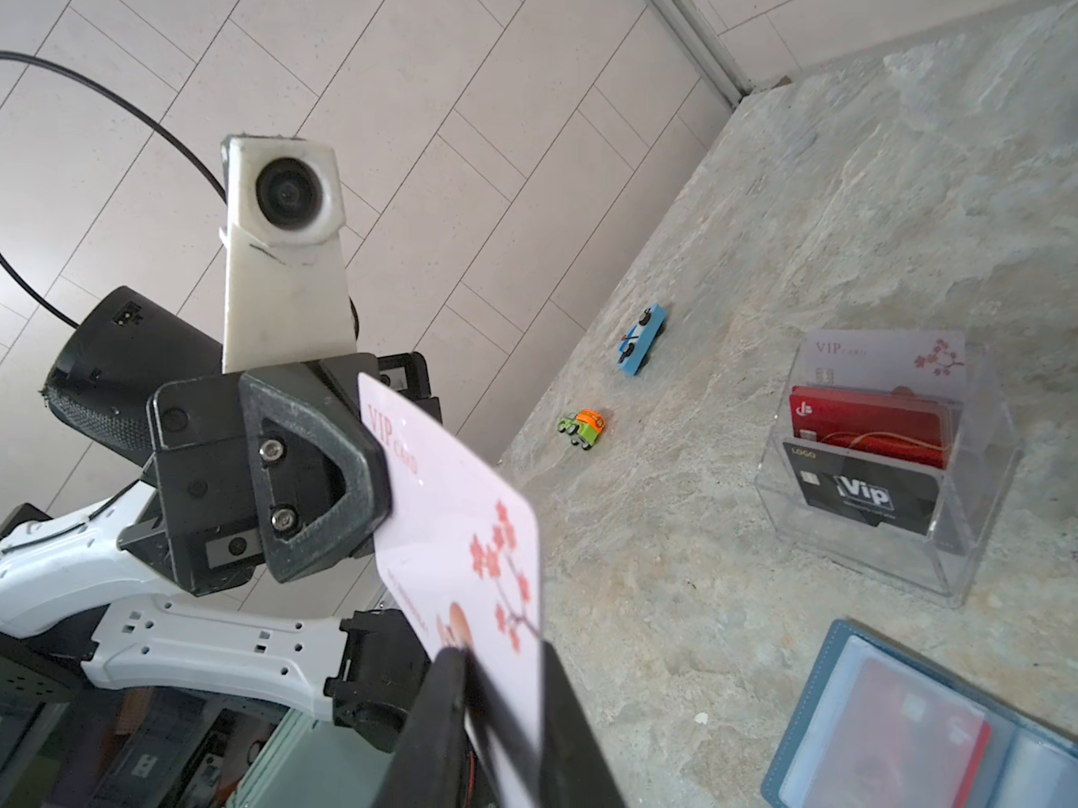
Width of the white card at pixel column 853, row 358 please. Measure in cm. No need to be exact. 3
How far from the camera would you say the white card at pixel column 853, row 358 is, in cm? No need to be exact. 33
